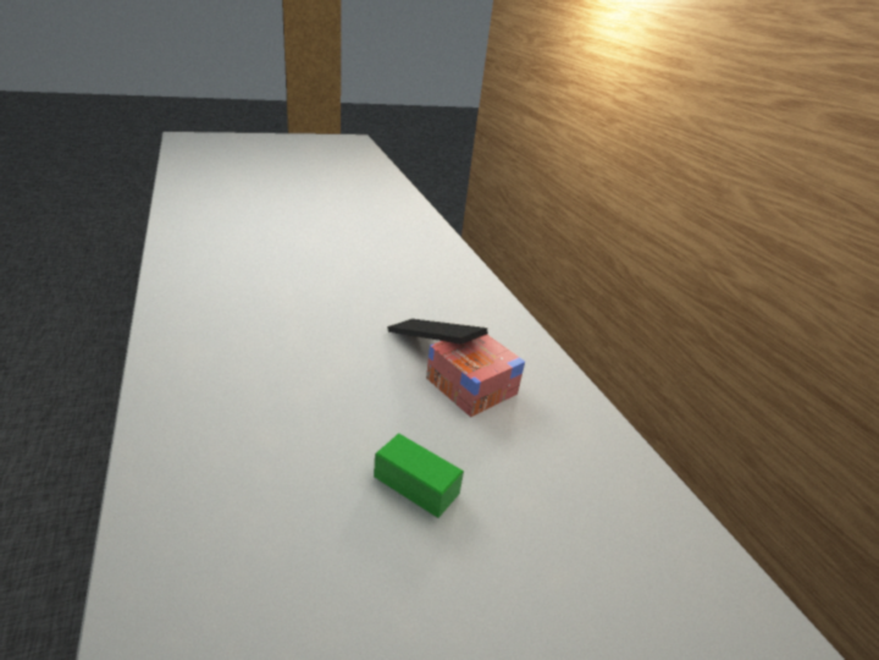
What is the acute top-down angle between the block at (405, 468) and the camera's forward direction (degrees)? About 59°.
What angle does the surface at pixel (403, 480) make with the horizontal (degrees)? About 90°.
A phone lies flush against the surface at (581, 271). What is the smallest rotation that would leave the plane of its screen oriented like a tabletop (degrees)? About 90°.
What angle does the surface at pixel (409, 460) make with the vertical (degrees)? About 90°.
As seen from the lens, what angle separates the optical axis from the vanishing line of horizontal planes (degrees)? About 33°.
